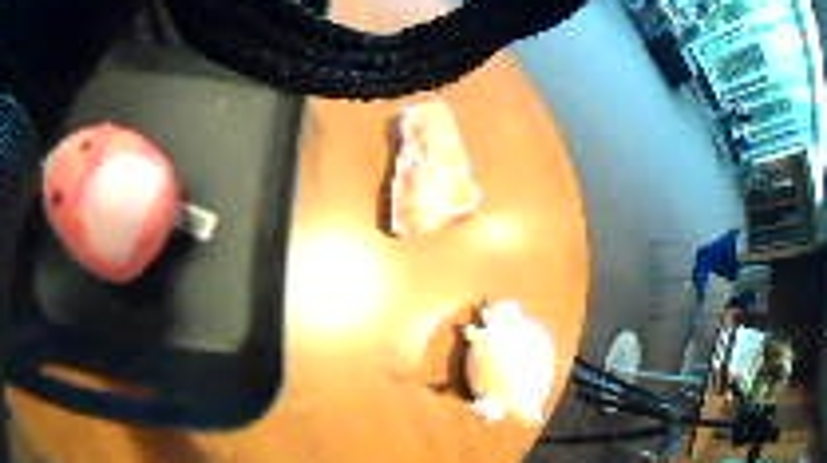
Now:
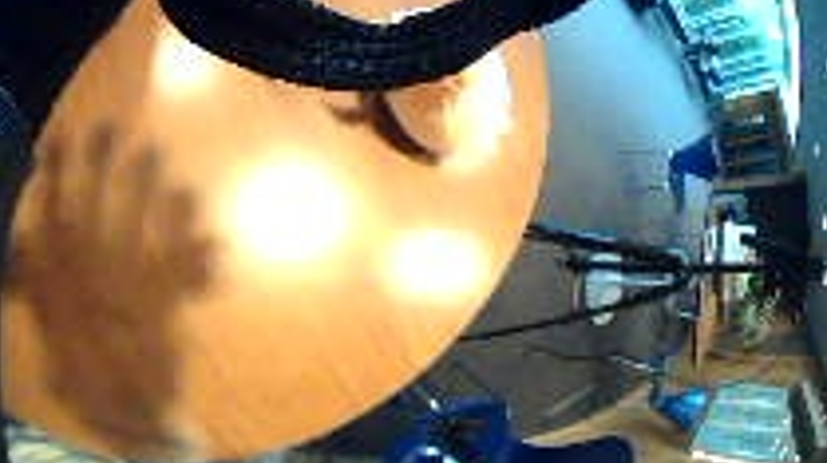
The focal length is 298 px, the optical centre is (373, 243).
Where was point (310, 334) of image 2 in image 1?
out of view
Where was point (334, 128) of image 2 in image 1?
[432, 400]
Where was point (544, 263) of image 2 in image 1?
hidden
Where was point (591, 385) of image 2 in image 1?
out of view
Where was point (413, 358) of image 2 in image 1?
out of view
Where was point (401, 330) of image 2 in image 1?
out of view
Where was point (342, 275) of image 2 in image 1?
out of view
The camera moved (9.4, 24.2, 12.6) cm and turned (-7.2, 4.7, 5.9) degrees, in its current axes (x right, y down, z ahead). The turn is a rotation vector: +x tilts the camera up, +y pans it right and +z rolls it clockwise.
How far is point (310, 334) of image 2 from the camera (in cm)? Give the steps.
Match in image 1: out of view, so can't triangulate
Depth ≈ 23.6 cm
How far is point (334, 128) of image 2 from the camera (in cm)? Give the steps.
Match in image 1: (432, 400)
Lens distortion: too large to triangulate
Depth ≈ 24.2 cm
